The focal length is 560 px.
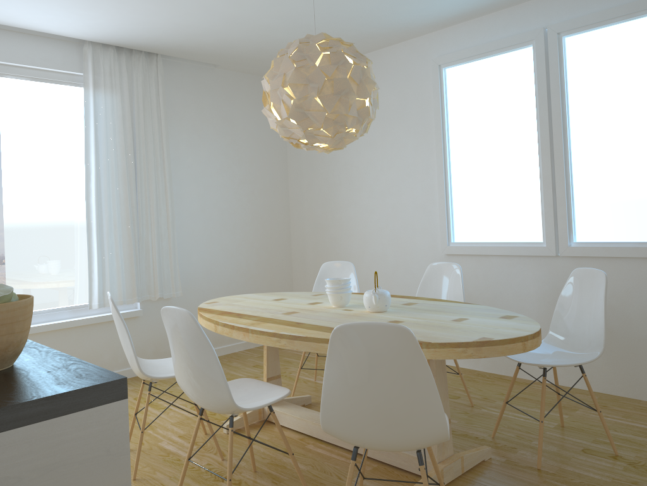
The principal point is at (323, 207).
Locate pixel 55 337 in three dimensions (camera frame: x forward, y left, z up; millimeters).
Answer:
(4199, 2014, -974)

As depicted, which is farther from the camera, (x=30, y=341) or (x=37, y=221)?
(x=37, y=221)

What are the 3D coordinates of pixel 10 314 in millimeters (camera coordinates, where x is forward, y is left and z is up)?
(1129, 632, -215)

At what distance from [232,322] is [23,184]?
2.36 meters

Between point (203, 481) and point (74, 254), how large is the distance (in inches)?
95.2

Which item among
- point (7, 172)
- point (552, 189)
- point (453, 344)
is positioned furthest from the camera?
point (7, 172)

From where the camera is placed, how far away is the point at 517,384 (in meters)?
3.94

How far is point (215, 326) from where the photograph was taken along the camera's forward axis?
115 inches

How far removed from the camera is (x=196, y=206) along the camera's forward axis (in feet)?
16.7

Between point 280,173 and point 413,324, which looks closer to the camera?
point 413,324

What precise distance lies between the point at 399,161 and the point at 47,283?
299 centimetres

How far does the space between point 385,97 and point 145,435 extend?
3244mm

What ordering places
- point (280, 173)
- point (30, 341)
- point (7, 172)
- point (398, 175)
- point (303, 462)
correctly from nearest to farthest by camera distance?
point (30, 341), point (303, 462), point (7, 172), point (398, 175), point (280, 173)

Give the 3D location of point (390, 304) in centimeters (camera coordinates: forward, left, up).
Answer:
(318, -38, -55)

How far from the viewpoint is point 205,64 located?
17.2 ft

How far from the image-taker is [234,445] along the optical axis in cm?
309

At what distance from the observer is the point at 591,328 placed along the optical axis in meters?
2.89

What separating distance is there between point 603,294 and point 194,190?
3489 mm

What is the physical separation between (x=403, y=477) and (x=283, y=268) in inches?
130

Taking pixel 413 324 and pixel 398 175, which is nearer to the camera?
pixel 413 324

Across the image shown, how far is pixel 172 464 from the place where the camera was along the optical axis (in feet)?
9.46

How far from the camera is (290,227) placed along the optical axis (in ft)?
19.3

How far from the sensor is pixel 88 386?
1005 mm
